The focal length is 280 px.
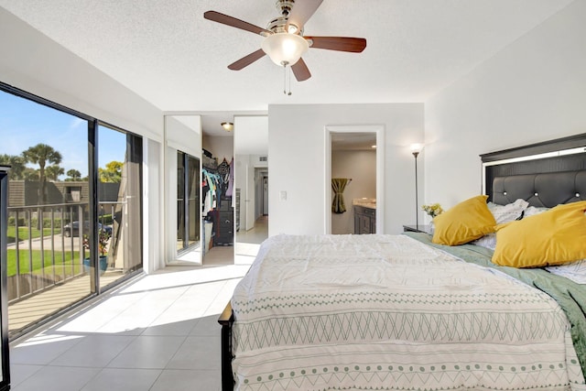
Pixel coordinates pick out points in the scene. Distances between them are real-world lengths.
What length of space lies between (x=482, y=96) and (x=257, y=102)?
2.61 m

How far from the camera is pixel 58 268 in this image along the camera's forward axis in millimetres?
2721

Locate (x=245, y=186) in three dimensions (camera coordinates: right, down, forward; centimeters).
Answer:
(-113, -22, 681)

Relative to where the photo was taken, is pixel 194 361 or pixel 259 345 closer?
pixel 259 345

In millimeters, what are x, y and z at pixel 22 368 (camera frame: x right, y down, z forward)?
(-1762, 1127, 1842)

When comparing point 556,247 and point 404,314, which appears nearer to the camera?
point 404,314

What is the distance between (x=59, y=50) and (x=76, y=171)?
1072mm

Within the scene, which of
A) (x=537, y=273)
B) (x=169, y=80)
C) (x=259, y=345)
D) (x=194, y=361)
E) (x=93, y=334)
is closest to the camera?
(x=259, y=345)

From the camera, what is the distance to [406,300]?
117 cm

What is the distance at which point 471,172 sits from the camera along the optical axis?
9.75 ft

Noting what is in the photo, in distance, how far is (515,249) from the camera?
1534 millimetres

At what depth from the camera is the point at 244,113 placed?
4.30m

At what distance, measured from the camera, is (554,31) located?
2.01m

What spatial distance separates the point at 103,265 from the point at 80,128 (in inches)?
62.0

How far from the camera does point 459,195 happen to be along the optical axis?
3182 millimetres

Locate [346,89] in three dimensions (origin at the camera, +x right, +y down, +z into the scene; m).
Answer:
(0.65, -1.29, 3.43)

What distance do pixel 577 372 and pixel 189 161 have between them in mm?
4715

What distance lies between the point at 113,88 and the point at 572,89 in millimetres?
4061

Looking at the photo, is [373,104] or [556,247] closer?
[556,247]

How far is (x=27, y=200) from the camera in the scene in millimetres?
2275

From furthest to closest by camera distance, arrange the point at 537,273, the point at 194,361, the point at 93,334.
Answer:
the point at 93,334, the point at 194,361, the point at 537,273

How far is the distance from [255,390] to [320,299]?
0.41 m

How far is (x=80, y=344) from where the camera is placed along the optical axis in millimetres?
2127
